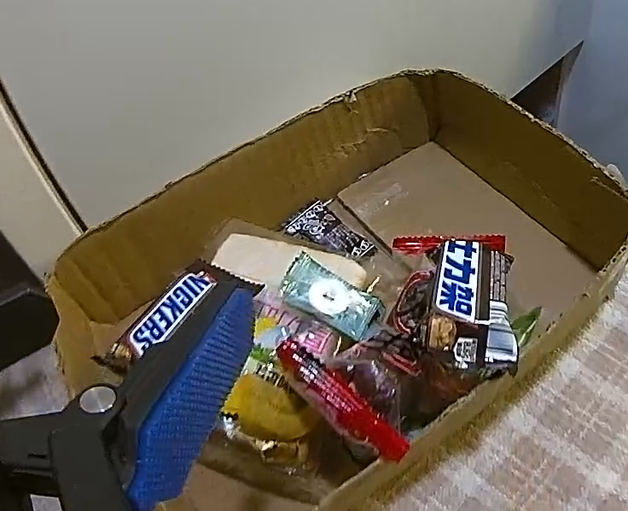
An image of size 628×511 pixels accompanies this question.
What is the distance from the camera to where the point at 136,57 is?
26.1 centimetres

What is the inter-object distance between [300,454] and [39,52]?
0.217 meters

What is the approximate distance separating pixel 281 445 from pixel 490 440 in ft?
0.312

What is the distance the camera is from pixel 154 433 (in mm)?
80

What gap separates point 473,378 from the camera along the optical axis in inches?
7.20

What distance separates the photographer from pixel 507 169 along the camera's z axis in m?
0.292

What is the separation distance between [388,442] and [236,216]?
172 millimetres

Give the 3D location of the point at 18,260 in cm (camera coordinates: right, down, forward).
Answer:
(-17.1, 1.1, 26.9)

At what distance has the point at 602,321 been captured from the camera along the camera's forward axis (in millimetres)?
243

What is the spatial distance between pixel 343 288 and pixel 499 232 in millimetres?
106

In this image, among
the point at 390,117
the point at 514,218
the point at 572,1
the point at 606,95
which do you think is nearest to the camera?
the point at 514,218

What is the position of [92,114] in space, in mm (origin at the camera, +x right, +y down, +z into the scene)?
(-124, -69, 263)

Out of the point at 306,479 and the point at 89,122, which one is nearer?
the point at 306,479

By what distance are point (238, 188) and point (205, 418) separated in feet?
0.672

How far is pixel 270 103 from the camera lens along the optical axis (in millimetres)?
343

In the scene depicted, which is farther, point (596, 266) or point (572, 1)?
point (572, 1)

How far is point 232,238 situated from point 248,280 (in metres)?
0.033

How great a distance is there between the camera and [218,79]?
12.00 inches

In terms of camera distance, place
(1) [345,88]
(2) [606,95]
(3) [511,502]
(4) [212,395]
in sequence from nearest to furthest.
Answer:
1. (4) [212,395]
2. (3) [511,502]
3. (1) [345,88]
4. (2) [606,95]

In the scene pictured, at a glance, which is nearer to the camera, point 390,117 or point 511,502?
point 511,502

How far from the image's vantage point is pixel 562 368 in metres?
0.235

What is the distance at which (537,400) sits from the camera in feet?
0.752

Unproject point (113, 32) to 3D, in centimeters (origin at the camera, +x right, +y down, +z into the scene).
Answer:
(-11.0, -10.7, 24.2)
